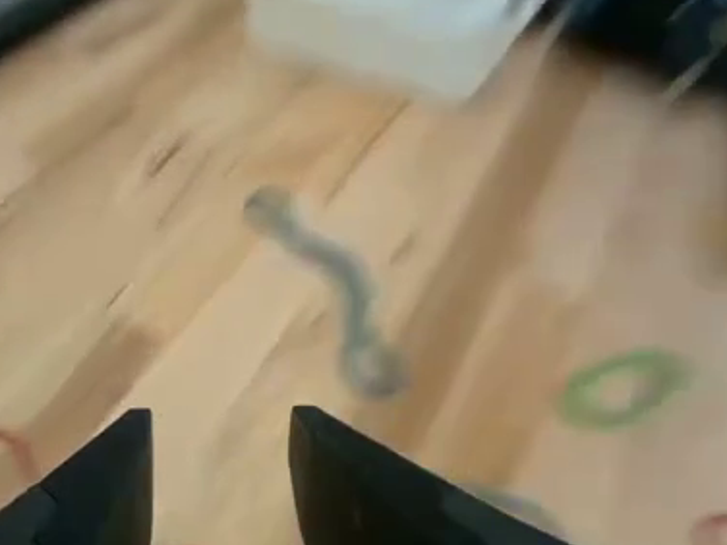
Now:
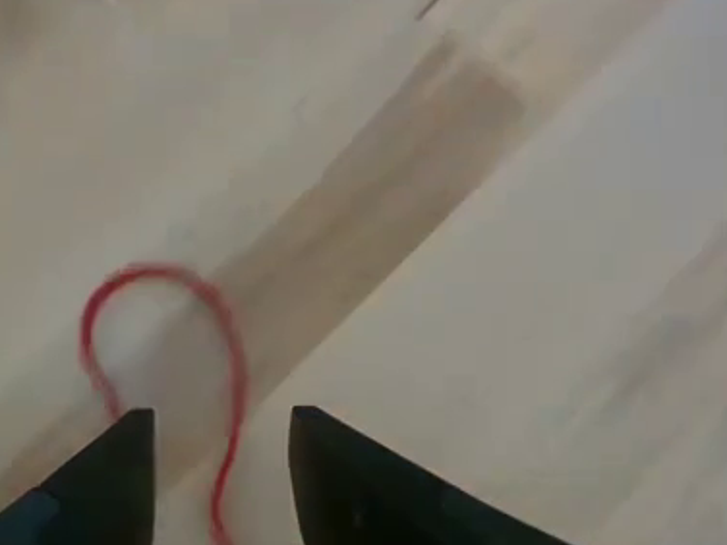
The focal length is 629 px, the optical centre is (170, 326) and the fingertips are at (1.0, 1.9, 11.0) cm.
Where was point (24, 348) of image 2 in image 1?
out of view
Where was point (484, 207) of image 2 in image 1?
[142, 389]
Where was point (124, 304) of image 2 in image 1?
out of view
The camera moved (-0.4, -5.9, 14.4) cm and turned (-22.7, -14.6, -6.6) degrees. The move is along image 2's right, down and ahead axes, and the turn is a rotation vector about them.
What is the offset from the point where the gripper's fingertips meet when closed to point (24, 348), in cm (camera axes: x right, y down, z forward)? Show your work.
Same point in image 1: out of view, so can't triangulate
Estimated depth ~ 14.4 cm
Right of the camera = (x - centre x) * depth / focal length = (24 - 170) * 14.4 / 629 = -3.3 cm
Down from the camera = (y - centre y) * depth / focal length = (348 - 326) * 14.4 / 629 = 0.5 cm
From the fingertips = (right, down, depth) - fingertips = (-3.3, 0.5, 14.4) - (1.0, 1.9, 11.0) = (-4.3, -1.4, 3.4) cm
Is that point where the fingertips would close? no
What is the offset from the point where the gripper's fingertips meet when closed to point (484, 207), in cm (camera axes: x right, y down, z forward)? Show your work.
Same point in image 1: (142, 389)
Lens distortion: small
Without the rotation = (142, 389) rotated by (22.7, 14.6, 6.6) degrees = (316, 138)
Shift in x = 316 - 484 = -168 px
Pixels from centre = 316 - 170 = 146 px
Depth = (focal length * move right - pixels from centre * move ahead) / shift = (629 * (-0.4) - 146 * 14.4) / (-168) = (-251.6 - 2102.4) / (-168) = -2354 / (-168) = 14.0 cm
Right of the camera = (x - centre x) * depth / focal length = (484 - 170) * 14.0 / 629 = 7.0 cm
Down from the camera = (y - centre y) * depth / focal length = (207 - 326) * 14.0 / 629 = -2.6 cm
From the fingertips = (right, down, depth) - fingertips = (7.0, -2.6, 14.0) - (1.0, 1.9, 11.0) = (6.0, -4.5, 3.0) cm
Is that point where the fingertips would close? no
